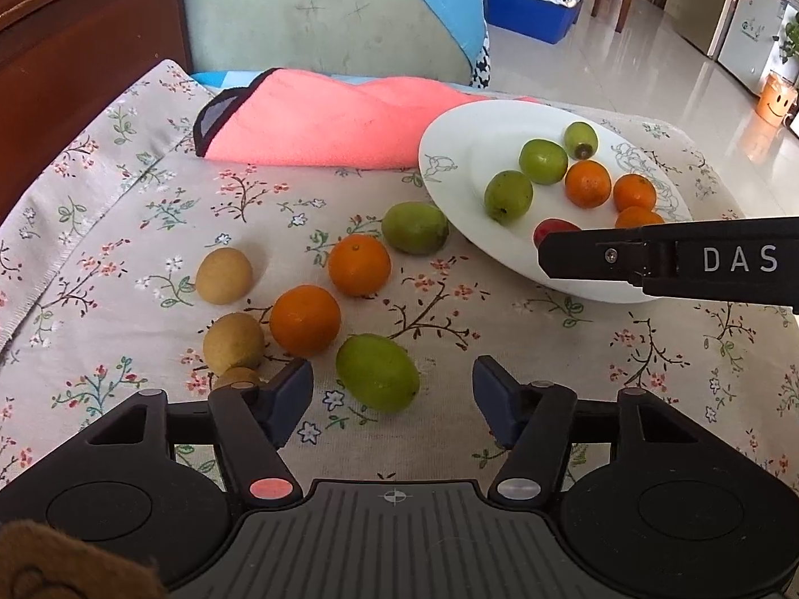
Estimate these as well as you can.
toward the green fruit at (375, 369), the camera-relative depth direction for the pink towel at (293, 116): closer
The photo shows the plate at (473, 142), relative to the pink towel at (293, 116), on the right.
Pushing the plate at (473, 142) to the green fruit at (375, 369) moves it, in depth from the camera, closer
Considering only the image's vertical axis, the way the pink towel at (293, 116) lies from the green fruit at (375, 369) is up.
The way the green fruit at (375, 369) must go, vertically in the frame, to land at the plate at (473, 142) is up.
